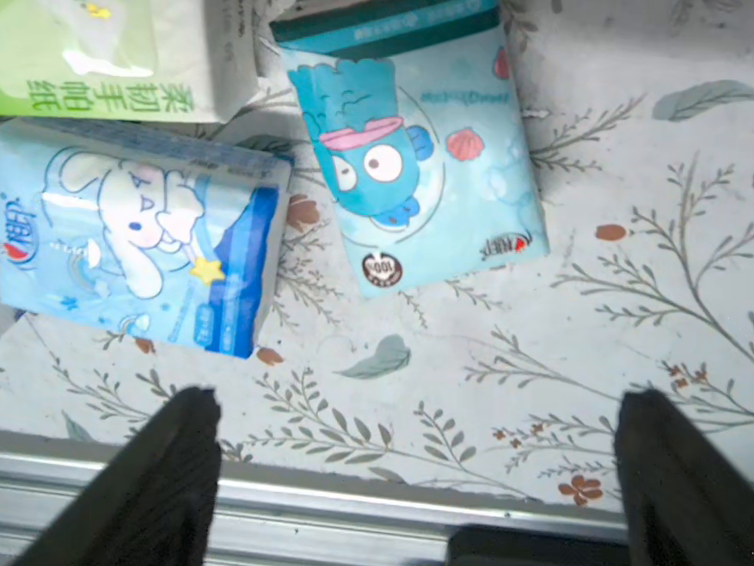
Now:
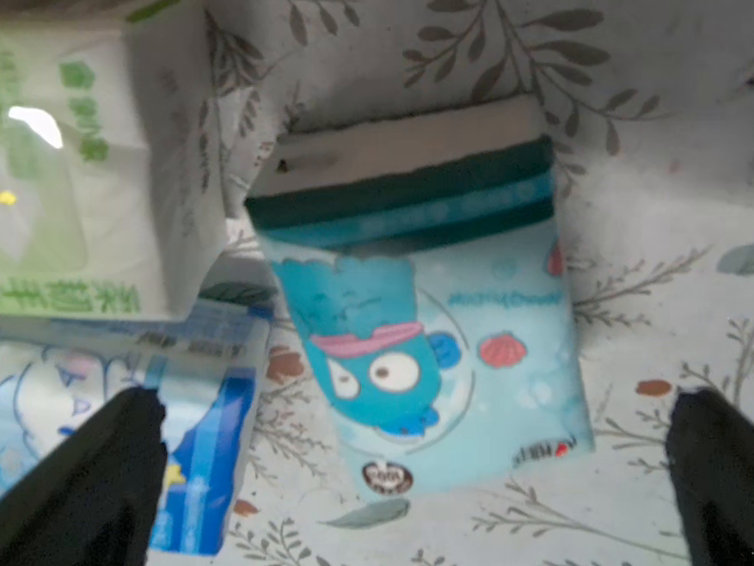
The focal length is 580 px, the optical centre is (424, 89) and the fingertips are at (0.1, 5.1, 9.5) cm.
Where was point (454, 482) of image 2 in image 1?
[439, 292]
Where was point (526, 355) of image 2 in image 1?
[484, 149]
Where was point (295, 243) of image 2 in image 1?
[306, 51]
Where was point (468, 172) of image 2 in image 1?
out of view
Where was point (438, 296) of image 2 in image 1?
[413, 93]
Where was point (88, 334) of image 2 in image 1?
[152, 155]
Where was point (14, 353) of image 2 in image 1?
[98, 163]
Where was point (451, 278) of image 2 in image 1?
[422, 77]
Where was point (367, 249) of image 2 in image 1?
[359, 53]
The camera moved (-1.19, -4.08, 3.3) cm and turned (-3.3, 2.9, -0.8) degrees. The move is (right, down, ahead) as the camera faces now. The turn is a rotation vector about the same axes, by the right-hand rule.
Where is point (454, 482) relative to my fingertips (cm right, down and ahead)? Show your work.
Same point in image 1: (439, 292)
Lens distortion: small
Without the rotation = (439, 292) rotated by (3.3, -2.9, 0.8) degrees = (407, 255)
Shift in y = 255 − 482 = -227 px
Pixels from centre = 255 − 89 = 166 px
Depth = (focal length × move down − pixels from centre × move ahead) ÷ shift = (580 × (-4.08) − 166 × 3.3) ÷ (-227) = (-2366.4 − 547.8) ÷ (-227) = -2914.2 ÷ (-227) = 12.8 cm
Right of the camera ≈ 0.7 cm
Down from the camera ≈ 8.1 cm
Offset = (right, down, depth) − fingertips = (0.7, 8.1, 12.8) − (0.1, 5.1, 9.5) = (0.6, 3.0, 3.3) cm
Would closing now pinch that exact spot? no
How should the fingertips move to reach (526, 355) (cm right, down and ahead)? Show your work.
Same point in image 1: (484, 149)
Lens distortion: small
Without the rotation = (484, 149) rotated by (3.3, -2.9, 0.8) degrees = (454, 116)
Shift in y = 116 − 355 = -239 px
Pixels from centre = 116 − 89 = 27 px
Depth = (focal length × move down − pixels from centre × move ahead) ÷ shift = (580 × (-4.08) − 27 × 3.3) ÷ (-239) = (-2366.4 − 89.1) ÷ (-239) = -2455.5 ÷ (-239) = 10.3 cm
Right of the camera ≈ 1.8 cm
Down from the camera ≈ 4.4 cm
Offset = (right, down, depth) − fingertips = (1.8, 4.4, 10.3) − (0.1, 5.1, 9.5) = (1.7, -0.7, 0.8) cm
Would closing now pinch that exact spot? maybe
